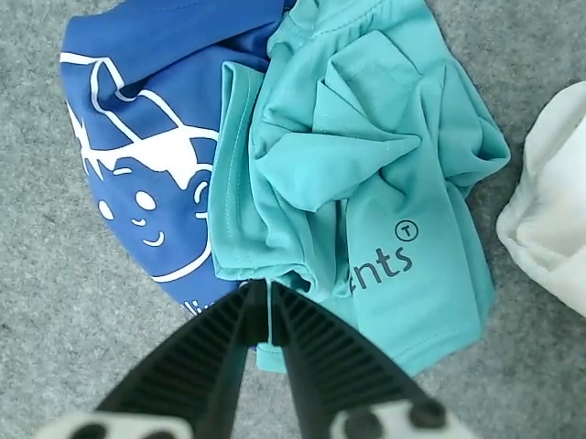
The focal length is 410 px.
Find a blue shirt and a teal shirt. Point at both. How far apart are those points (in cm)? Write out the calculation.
Blue shirt: pixel (141, 61), depth: about 19.1 cm
Teal shirt: pixel (352, 153), depth: about 19.4 cm
Difference in the image plane: about 10.6 cm
Depth difference = 19.4 - 19.1 = 0.3 cm
Straight-line distance = sqrt(difference in the image plane^2 + depth difference^2) = sqrt(10.6^2 + 0.3^2) = 10.6 cm
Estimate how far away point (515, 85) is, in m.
0.233
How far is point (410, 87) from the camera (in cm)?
21.2
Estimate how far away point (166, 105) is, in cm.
19.4
